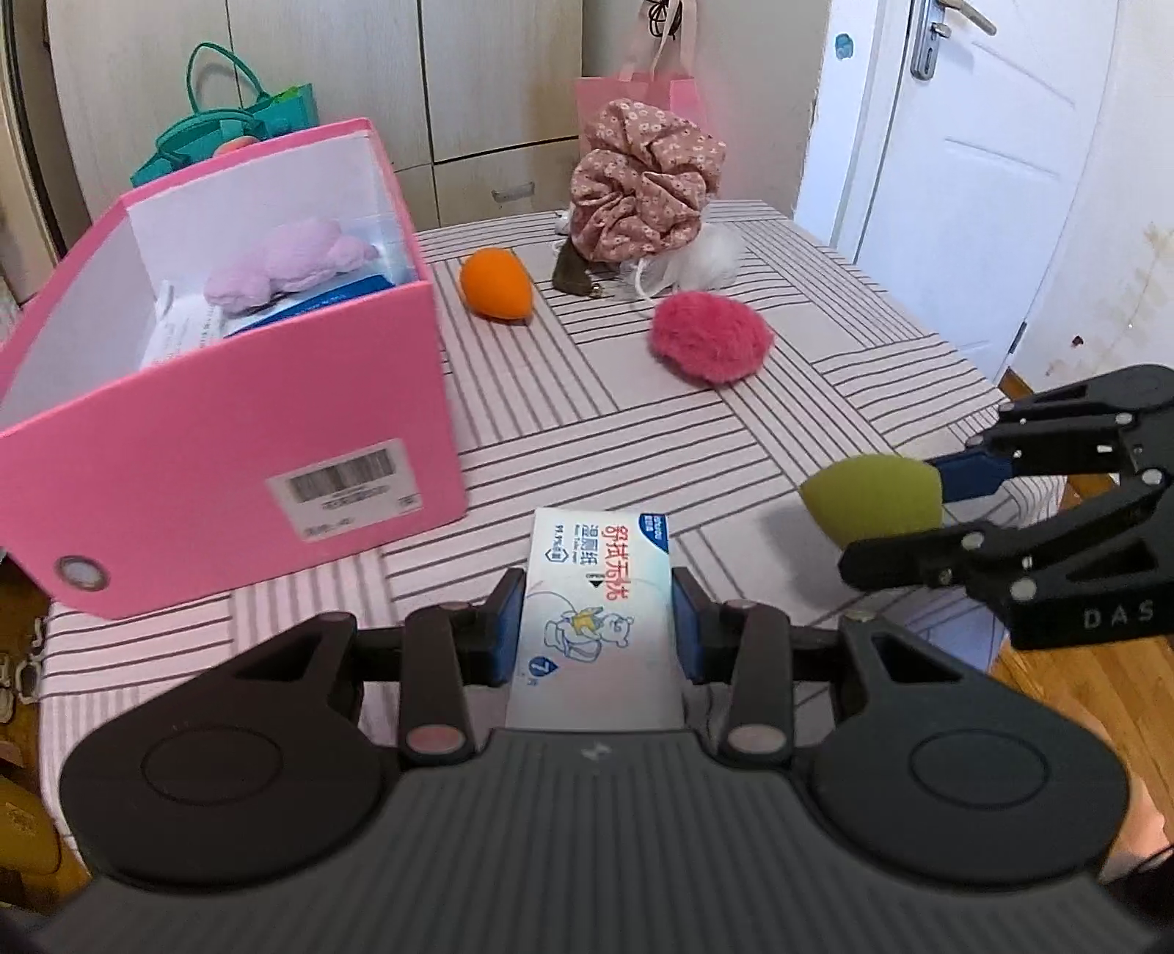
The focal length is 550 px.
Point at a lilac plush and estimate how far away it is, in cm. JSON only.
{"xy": [287, 261], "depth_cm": 28.6}
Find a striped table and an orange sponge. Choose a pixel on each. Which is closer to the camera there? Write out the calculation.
Striped table: pixel (807, 294), depth: about 36.9 cm
Orange sponge: pixel (498, 283), depth: about 30.1 cm
Comparison: 30.1 < 36.9
Closer to the camera: orange sponge
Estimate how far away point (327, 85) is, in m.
0.743
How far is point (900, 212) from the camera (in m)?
0.708
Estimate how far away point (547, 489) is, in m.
0.236
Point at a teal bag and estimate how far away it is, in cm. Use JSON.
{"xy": [227, 131], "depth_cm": 56.5}
